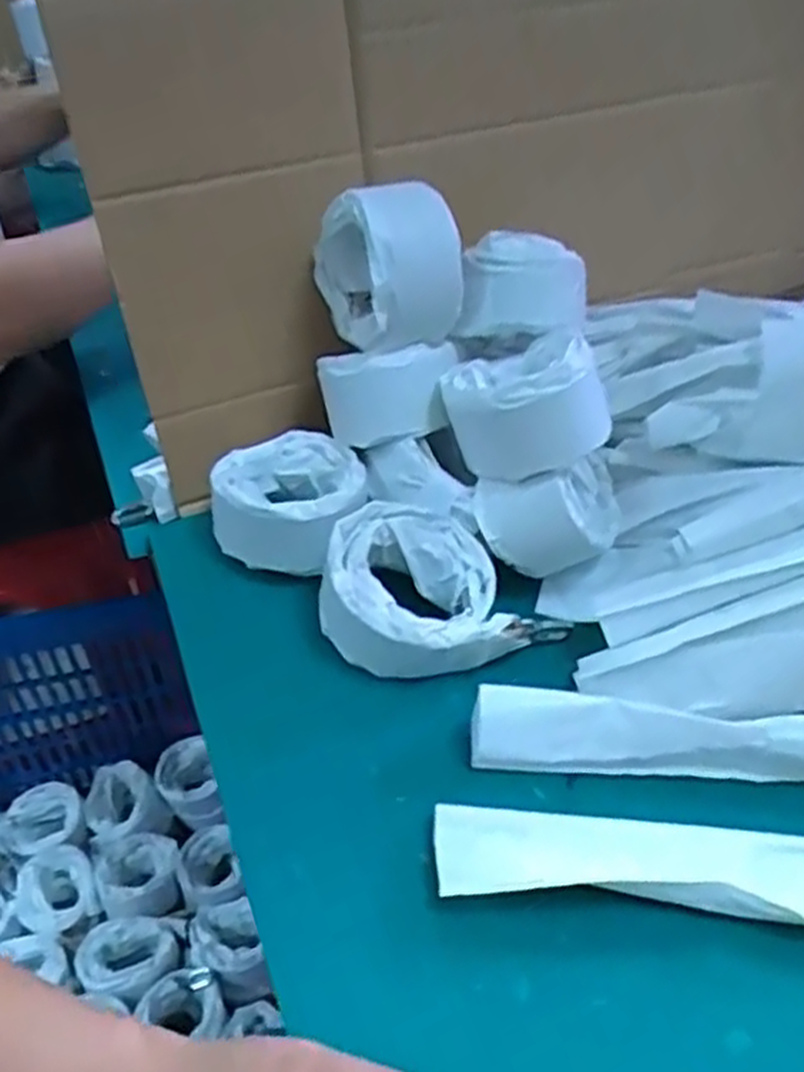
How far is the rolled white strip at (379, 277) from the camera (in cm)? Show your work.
Edge pixels: (388, 184), (388, 351)
Physical size ~ 9.8 cm
Apparent size = 351 - 184 = 167 px
Focal length ~ 850 px
Depth = focal length * physical size / apparent size = 850 * 9.8 / 167 = 49.9 cm
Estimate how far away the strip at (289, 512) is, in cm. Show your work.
Edge pixels: (210, 500), (367, 500)
Physical size ~ 9.6 cm
Apparent size = 367 - 210 = 157 px
Depth = focal length * physical size / apparent size = 850 * 9.6 / 157 = 52.0 cm
